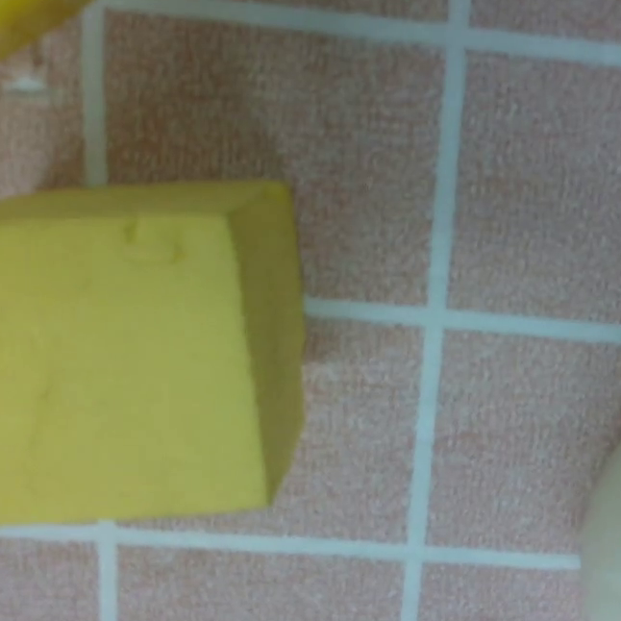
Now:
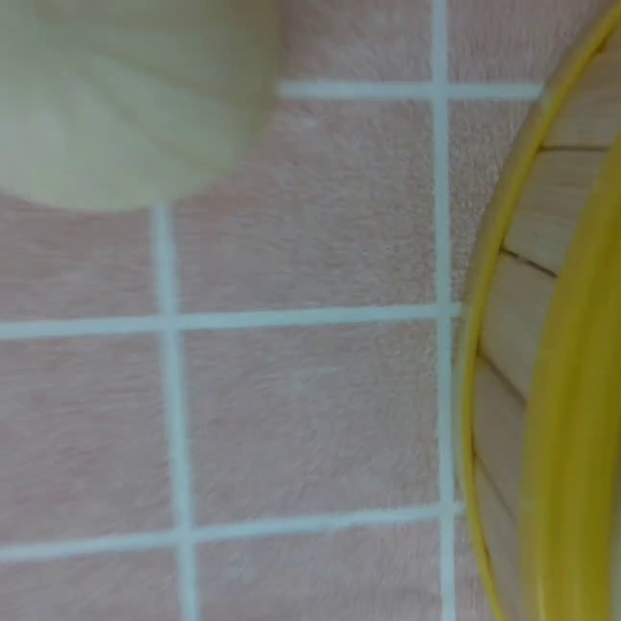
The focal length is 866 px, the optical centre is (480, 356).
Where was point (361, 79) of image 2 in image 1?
out of view
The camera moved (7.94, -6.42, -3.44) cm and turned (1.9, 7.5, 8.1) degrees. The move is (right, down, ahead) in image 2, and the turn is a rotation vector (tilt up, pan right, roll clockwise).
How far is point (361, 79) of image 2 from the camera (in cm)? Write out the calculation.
Match in image 1: out of view, so can't triangulate
Depth: about 15.0 cm
